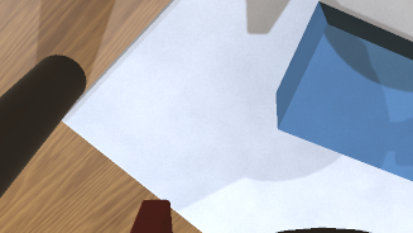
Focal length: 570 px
straight-line distance the block at (369,94) to point (128,142) (cm):
11.5
the block at (369,94) depth value (cm):
20.8
depth order point (275,180) vs point (392,127) - farther:
point (275,180)
range to point (152,185) (cm):
27.6
dist point (134,162) to point (316,165) (cm):
8.5
point (316,165) distance from viewpoint (cm):
26.4
point (392,127) → point (152,185) length (cm):
11.9
